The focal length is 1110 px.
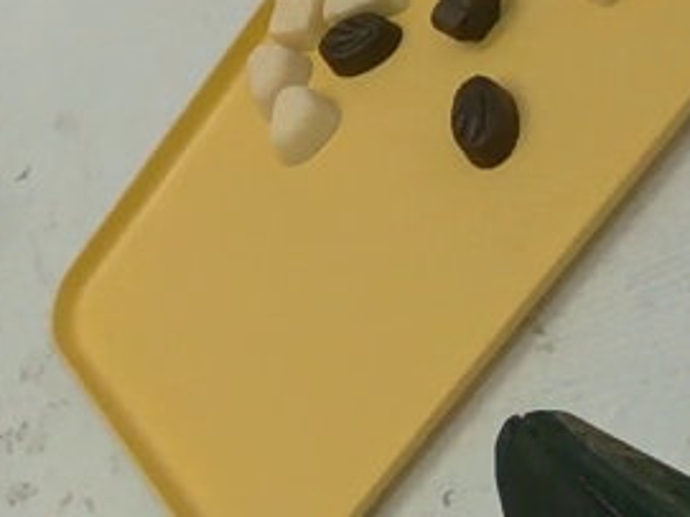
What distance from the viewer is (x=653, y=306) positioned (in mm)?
378

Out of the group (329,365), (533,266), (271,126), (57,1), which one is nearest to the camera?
(533,266)

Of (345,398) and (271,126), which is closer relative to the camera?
(345,398)

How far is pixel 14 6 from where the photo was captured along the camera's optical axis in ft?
2.297

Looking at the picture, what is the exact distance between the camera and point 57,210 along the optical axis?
1.941ft

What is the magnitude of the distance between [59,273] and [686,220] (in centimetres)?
32.1

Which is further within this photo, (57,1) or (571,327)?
(57,1)

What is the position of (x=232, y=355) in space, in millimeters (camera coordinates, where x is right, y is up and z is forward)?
(-49, -42, 476)

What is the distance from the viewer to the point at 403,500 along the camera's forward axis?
1.325ft

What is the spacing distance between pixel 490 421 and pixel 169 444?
15.4cm

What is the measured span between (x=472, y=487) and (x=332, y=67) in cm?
20.0

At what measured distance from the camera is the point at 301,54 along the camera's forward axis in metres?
0.513

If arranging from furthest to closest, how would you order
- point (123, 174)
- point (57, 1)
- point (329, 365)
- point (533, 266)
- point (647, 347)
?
point (57, 1) → point (123, 174) → point (329, 365) → point (533, 266) → point (647, 347)

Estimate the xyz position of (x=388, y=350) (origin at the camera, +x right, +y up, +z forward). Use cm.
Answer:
(1.5, -3.5, 43.0)

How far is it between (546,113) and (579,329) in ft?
0.289

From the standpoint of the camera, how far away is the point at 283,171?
50.0 centimetres

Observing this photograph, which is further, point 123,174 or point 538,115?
point 123,174

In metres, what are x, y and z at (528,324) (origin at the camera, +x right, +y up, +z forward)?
(0.063, -0.024, 0.402)

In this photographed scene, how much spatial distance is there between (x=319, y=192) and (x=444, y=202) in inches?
2.55

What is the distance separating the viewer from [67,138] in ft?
2.007

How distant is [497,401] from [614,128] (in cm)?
10.5

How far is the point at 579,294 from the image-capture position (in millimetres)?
396

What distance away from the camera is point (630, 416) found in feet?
1.211
